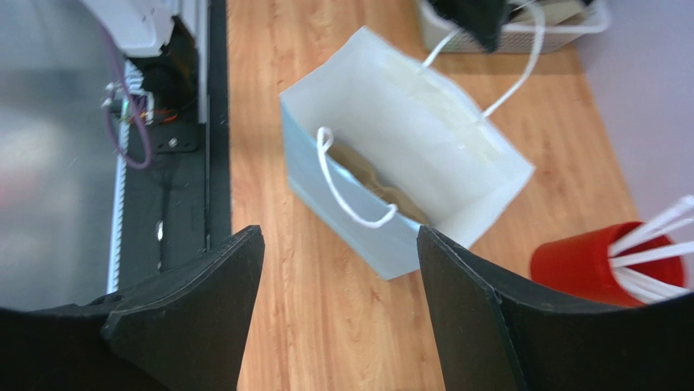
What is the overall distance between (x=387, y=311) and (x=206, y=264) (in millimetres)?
456

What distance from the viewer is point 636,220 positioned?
2.025 ft

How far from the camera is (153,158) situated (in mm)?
539

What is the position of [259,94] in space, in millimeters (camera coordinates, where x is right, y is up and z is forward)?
(-143, 172, 604)

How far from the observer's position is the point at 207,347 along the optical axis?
0.295ft

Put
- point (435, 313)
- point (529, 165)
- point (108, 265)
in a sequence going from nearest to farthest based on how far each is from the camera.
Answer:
point (435, 313) < point (529, 165) < point (108, 265)

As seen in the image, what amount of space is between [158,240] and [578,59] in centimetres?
86.1

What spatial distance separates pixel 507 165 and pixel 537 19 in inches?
15.58

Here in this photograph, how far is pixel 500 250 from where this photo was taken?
1.866ft

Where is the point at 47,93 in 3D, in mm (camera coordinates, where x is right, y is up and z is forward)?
(-675, 231, 792)

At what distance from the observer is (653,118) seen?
58.3 cm

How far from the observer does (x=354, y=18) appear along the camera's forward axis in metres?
0.681

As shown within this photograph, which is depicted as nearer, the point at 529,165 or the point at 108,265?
the point at 529,165

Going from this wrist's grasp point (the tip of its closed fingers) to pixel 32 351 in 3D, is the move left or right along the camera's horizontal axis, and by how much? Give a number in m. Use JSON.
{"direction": "left", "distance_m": 0.039}

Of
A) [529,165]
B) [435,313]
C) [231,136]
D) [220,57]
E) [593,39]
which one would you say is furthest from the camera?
[593,39]

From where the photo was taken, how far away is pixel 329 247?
536 millimetres

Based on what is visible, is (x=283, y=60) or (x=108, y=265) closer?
(x=108, y=265)

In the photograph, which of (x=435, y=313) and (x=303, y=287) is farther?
(x=303, y=287)

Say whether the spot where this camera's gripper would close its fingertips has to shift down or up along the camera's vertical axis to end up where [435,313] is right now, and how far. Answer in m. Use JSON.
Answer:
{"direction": "down", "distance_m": 0.026}

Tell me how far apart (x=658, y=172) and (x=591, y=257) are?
0.917ft

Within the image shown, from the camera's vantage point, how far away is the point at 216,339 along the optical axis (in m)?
0.096

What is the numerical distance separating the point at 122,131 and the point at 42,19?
58.2cm

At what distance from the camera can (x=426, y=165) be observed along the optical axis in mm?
422

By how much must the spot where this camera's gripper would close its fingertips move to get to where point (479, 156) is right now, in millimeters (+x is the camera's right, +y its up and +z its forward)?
(138, 55, 200)

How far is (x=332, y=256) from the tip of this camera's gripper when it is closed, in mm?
391

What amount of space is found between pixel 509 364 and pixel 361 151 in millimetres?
442

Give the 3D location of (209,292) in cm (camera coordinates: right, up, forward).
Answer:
(-3.5, -2.6, 9.2)
